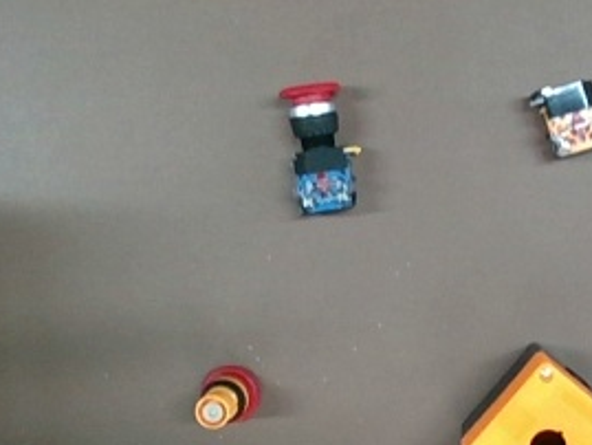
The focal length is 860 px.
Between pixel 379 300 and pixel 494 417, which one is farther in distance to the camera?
pixel 379 300

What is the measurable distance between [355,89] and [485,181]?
0.327 feet

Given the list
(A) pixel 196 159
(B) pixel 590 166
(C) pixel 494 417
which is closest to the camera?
(C) pixel 494 417

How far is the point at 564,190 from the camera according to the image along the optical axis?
1.716 feet

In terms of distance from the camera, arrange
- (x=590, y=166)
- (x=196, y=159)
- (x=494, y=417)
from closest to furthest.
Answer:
(x=494, y=417) → (x=590, y=166) → (x=196, y=159)

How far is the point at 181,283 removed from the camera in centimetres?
57.0

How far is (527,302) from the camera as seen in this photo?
0.53 metres

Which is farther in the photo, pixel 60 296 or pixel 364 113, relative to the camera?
pixel 60 296

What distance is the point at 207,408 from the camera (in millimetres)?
521

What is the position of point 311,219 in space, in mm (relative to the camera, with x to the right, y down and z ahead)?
(11, -2, 552)

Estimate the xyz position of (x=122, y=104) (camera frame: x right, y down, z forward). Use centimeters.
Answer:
(-10.6, -7.3, 56.9)

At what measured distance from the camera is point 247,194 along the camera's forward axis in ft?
1.83

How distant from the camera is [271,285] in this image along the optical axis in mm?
560

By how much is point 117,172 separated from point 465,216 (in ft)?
0.73

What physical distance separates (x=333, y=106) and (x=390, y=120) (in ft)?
0.13

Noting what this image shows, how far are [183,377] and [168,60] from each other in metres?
0.20

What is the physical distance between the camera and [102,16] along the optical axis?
1.862ft

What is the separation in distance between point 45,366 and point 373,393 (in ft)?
0.71

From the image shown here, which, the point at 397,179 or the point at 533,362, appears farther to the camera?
the point at 397,179

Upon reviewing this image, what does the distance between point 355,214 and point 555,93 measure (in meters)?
0.14

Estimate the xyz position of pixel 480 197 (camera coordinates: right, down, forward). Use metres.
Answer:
(0.117, -0.016, 0.533)

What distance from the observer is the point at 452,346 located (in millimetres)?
542

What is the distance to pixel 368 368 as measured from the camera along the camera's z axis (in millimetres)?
552
